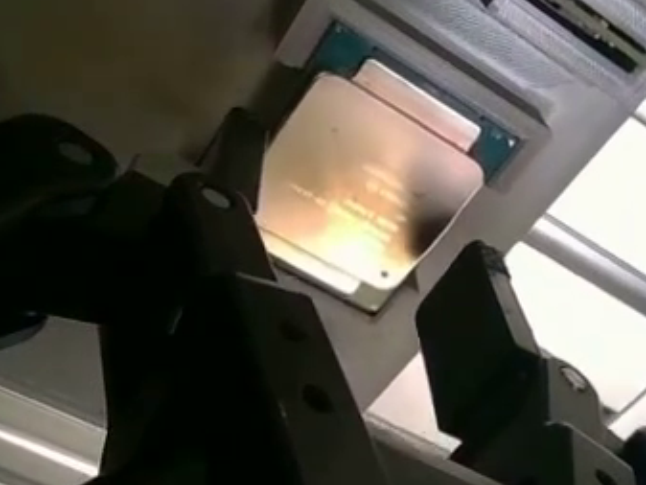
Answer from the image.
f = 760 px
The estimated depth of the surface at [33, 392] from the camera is 21.7 centimetres.
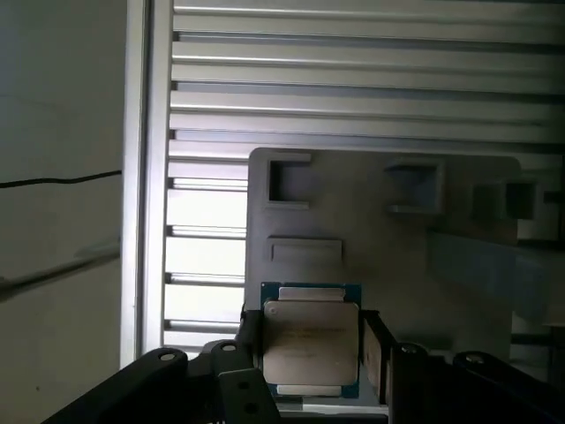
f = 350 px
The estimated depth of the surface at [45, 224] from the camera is 113.8 centimetres.
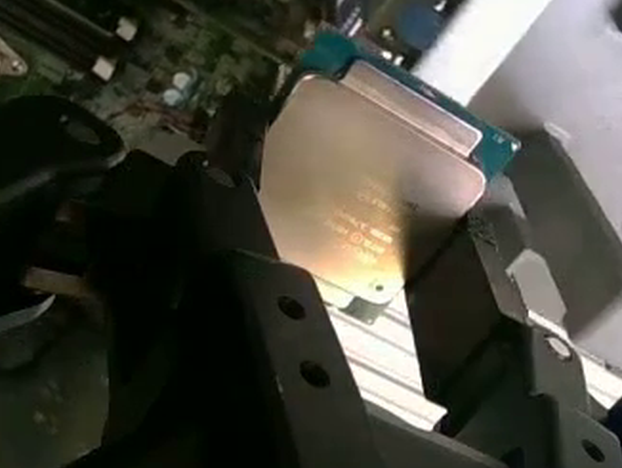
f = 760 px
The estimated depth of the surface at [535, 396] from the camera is 10.2 centimetres.
